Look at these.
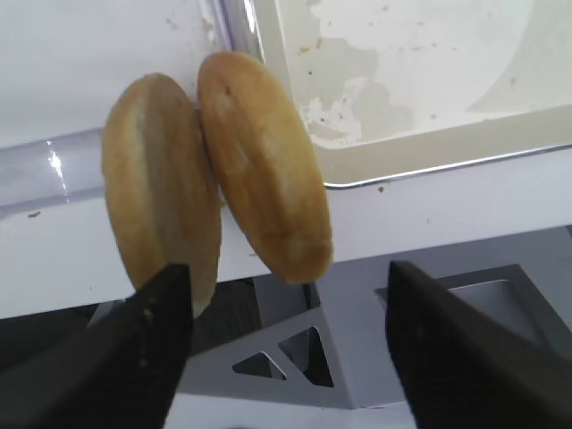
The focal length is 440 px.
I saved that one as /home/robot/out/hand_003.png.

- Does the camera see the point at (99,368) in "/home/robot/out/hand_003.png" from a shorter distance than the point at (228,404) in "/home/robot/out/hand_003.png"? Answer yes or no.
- Yes.
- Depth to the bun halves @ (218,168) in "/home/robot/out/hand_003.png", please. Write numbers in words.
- Nineteen centimetres.
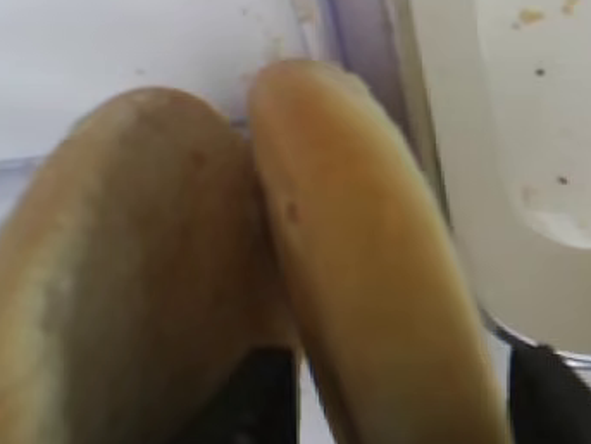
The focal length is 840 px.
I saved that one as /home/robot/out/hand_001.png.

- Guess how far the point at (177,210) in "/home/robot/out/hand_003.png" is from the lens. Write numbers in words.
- Fifteen centimetres.
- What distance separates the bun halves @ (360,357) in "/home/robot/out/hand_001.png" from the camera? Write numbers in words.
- Eight centimetres.
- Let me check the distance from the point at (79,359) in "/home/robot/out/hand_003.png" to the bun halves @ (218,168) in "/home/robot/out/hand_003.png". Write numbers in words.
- Twelve centimetres.
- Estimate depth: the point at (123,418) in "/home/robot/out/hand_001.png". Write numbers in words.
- Ten centimetres.
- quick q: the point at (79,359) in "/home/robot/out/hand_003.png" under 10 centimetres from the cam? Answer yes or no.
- Yes.
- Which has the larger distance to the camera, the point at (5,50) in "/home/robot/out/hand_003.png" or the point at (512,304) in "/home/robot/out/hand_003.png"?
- The point at (512,304) in "/home/robot/out/hand_003.png".
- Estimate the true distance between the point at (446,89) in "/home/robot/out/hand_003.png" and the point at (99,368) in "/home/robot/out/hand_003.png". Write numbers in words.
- Nineteen centimetres.
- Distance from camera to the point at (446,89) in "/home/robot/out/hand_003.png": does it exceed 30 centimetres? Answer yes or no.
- No.
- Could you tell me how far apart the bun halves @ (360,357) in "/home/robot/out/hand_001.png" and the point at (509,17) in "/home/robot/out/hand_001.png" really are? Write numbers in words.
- Eight centimetres.
